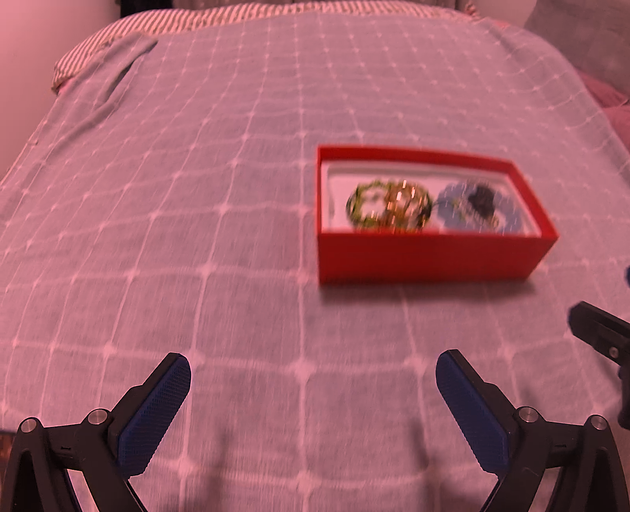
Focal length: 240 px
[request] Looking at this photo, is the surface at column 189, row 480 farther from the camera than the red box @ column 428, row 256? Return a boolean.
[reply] false
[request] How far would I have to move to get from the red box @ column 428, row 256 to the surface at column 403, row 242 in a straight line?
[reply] My estimate is 23 mm.
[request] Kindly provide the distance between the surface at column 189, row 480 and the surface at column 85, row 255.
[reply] I'd say 222 mm.
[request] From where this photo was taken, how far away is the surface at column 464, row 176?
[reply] That's 206 mm.
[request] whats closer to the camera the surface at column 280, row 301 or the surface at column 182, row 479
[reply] The surface at column 182, row 479 is nearer.
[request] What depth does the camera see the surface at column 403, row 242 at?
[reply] It's about 161 mm away.
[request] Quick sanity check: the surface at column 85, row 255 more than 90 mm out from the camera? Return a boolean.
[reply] true
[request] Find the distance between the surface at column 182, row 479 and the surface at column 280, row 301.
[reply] My estimate is 131 mm.
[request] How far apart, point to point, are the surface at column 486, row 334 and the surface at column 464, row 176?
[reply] About 126 mm apart.
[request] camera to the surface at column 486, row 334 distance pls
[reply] Its depth is about 167 mm.
